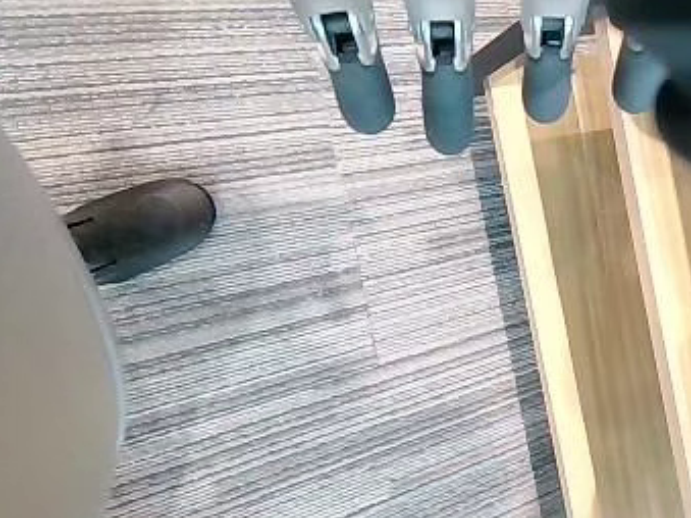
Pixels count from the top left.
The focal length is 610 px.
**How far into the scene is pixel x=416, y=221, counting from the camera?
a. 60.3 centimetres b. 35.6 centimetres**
a

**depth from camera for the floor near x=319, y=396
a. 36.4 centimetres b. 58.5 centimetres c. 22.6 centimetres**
b

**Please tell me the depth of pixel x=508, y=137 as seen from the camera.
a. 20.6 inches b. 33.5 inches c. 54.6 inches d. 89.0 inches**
a

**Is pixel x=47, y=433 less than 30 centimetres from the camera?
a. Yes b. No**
a

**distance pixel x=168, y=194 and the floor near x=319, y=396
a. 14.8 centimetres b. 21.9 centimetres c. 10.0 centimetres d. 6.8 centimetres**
b

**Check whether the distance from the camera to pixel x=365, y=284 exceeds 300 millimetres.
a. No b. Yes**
b

